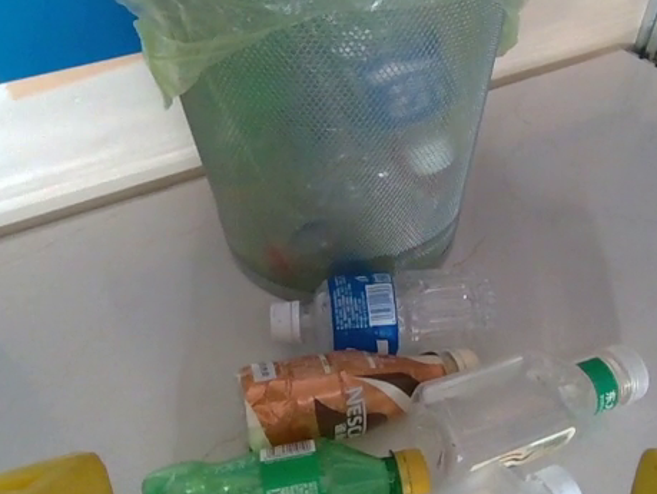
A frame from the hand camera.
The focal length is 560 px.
When you look at this picture and think about how far things are from the camera, which would you say is nearer, the spot at pixel x=458, y=395 or the spot at pixel x=461, y=299? Answer in JSON.

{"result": "spot at pixel x=458, y=395"}

Tell me if the spot at pixel x=395, y=401 is beyond 48 cm from the camera. Answer in JSON.

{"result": false}

what's the real distance the spot at pixel x=256, y=139 to the spot at pixel x=103, y=108
In centimetres, please. Answer in JSON.

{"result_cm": 26.2}

The spot at pixel x=256, y=139 is further than the spot at pixel x=298, y=13 by how much (centimetres)? Answer in JSON.

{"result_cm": 7.4}

